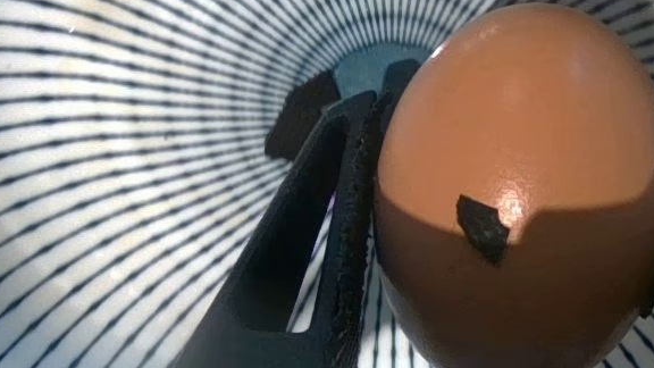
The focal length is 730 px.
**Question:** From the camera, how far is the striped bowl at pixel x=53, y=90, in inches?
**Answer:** 5.9 inches

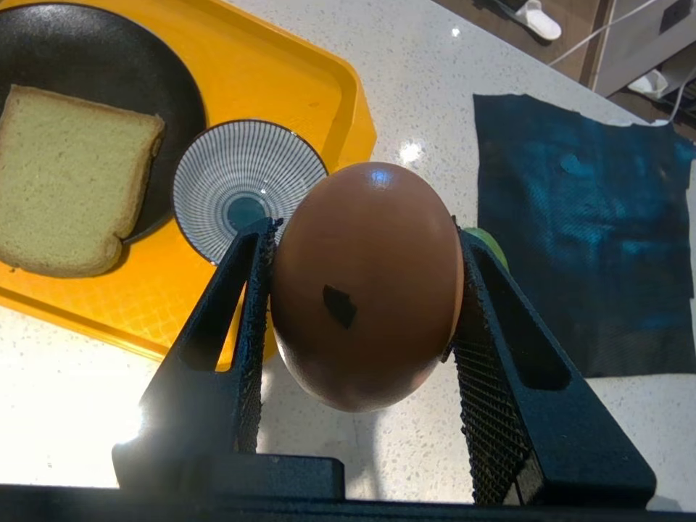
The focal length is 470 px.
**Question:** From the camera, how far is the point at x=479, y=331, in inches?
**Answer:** 3.6 inches

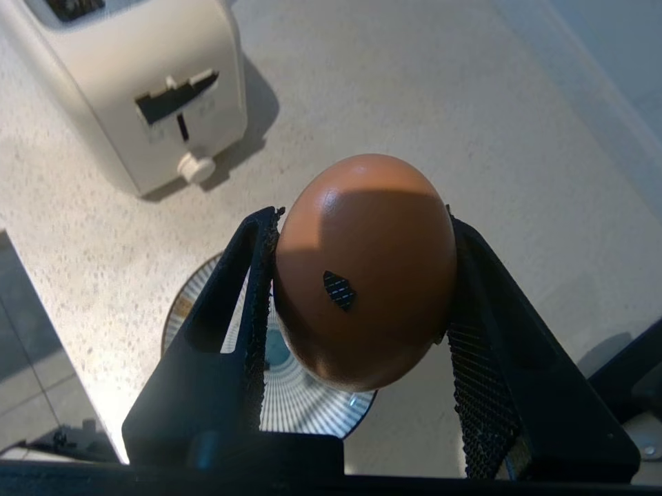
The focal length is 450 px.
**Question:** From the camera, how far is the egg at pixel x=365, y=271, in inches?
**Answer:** 3.6 inches

